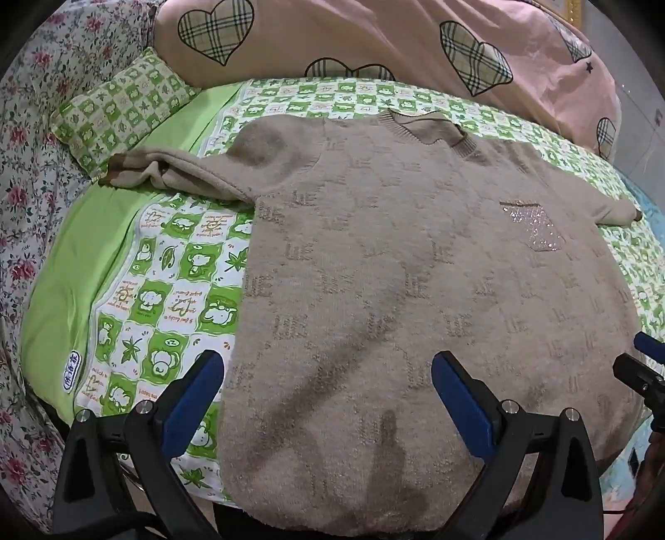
Which would the camera see as farther away: point <257, 275> or point <417, 373>? Tell me briefly. Answer: Point <257, 275>, it's more distant.
Distance from camera: which is greater, point <445, 244> or point <423, 110>? Tell me briefly. Answer: Point <423, 110>, I'd say.
What depth would a depth sensor at the camera report for point <479, 229>? Tell me briefly. Answer: About 256 millimeters from the camera.
Quick one: depth of point <522, 200>? Tell me briefly. Answer: Approximately 288 millimeters.
